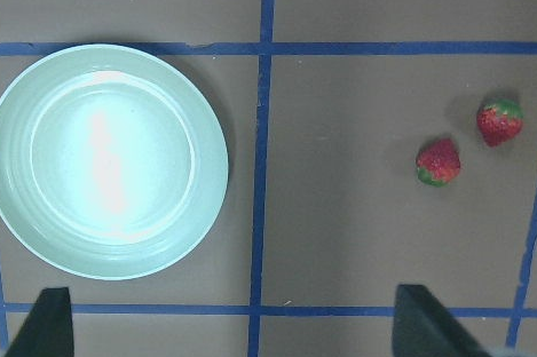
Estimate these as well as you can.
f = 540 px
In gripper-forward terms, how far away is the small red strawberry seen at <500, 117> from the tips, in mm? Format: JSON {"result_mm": 269}
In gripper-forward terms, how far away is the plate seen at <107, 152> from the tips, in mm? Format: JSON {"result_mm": 288}
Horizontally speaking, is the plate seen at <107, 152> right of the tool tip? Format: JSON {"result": false}
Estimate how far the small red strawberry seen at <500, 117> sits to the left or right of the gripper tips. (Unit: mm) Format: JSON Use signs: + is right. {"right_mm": 220}
